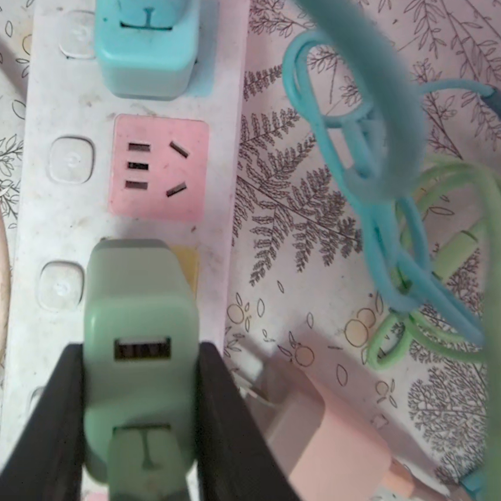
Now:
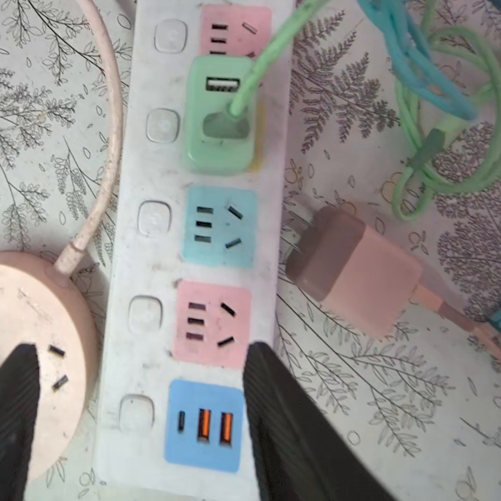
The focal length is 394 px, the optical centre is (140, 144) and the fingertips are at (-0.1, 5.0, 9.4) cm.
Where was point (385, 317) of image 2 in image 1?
out of view
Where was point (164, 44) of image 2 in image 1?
[61, 172]
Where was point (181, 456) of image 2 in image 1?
out of view
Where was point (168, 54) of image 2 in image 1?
[67, 185]
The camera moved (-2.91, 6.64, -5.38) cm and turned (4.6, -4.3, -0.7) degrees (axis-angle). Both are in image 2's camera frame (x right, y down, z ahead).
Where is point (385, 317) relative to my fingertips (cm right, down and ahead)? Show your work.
In image 1: out of view, so can't triangulate
Depth by eye ≈ 18.1 cm
Right of the camera ≈ 11.3 cm
Down from the camera ≈ 7.4 cm
From the fingertips = (right, down, depth) - fingertips = (11.3, 7.4, 18.1) - (-0.1, 5.0, 9.4) = (11.4, 2.4, 8.7) cm
Would closing now pinch that exact spot? no
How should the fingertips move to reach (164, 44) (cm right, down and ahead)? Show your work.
In image 1: (61, 172)
Lens distortion: small
Without the rotation = (61, 172) rotated by (-4.6, 4.3, 0.7) degrees = (90, 203)
Parallax in y = 203 - 44 = 159 px
Pixels from centre = 203 - 144 = 59 px
Depth = (focal length × move down - pixels from centre × move ahead) / parallax = (394 × 6.64 - 59 × (-5.38)) / 159 = (2616.16 - (-317.42)) / 159 = 2933.58 / 159 = 18.5 cm
Right of the camera ≈ 1.1 cm
Down from the camera ≈ -4.4 cm
From the fingertips = (right, down, depth) - fingertips = (1.1, -4.4, 18.5) - (-0.1, 5.0, 9.4) = (1.2, -9.4, 9.1) cm
Would closing now pinch that exact spot? no
